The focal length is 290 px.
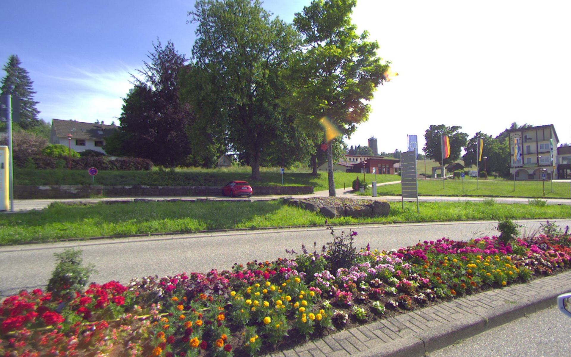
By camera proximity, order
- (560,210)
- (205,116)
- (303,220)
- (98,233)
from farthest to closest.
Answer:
(205,116), (560,210), (303,220), (98,233)

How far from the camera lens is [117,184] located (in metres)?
25.5

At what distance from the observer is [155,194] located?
26.7 m

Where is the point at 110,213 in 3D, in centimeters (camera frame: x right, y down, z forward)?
(-537, 96, 888)

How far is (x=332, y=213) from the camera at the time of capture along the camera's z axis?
35.6ft

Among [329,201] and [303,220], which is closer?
[303,220]

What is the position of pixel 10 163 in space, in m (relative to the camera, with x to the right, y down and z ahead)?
(-8.03, -0.47, 8.48)

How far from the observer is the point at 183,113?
54657 millimetres

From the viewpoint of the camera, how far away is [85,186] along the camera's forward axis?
72.1ft

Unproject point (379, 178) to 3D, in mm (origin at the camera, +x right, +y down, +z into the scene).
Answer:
(17452, -357, 55626)

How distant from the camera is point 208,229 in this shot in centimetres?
859

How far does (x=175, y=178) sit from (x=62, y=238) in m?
23.8

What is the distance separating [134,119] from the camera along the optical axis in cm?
5097

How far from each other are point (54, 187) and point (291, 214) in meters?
19.6

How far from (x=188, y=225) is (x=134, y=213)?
202 centimetres

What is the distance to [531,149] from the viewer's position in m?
71.4

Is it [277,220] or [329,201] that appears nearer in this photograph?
[277,220]

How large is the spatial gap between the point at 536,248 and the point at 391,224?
5.30 meters

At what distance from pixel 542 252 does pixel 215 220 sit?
7.87m

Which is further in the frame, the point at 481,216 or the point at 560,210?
the point at 560,210

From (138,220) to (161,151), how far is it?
153 ft

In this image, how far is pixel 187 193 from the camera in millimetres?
28010

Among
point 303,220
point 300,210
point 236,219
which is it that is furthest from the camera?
point 300,210
